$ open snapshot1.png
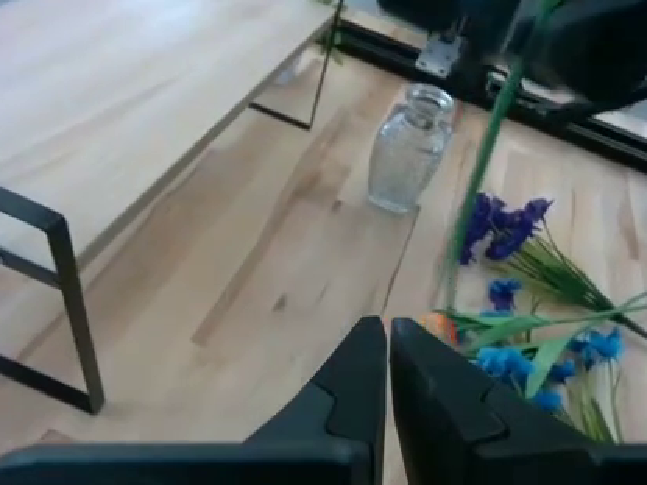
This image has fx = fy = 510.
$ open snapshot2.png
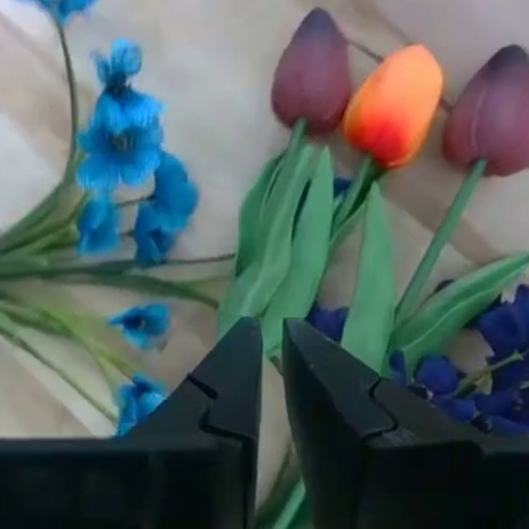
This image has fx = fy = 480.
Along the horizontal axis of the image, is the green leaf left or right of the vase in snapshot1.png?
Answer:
Right.
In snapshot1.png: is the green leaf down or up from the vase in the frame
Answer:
Down.
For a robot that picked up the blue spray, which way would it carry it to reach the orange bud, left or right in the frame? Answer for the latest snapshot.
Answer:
Right.
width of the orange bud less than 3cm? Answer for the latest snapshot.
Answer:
No.
